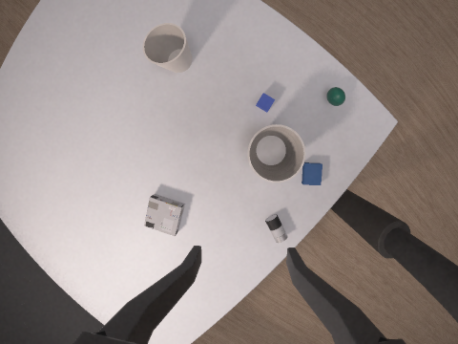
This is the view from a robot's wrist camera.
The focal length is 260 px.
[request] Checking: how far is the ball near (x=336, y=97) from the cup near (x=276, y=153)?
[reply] approx. 153 mm
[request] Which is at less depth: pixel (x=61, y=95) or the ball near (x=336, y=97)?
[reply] the ball near (x=336, y=97)
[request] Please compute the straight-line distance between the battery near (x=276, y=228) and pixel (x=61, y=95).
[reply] approx. 555 mm
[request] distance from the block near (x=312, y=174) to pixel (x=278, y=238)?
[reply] approx. 138 mm
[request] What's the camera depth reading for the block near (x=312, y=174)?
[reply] approx. 458 mm
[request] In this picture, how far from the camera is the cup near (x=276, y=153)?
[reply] approx. 472 mm
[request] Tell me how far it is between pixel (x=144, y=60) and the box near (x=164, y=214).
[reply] approx. 309 mm
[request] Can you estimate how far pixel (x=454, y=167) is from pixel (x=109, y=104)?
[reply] approx. 1606 mm
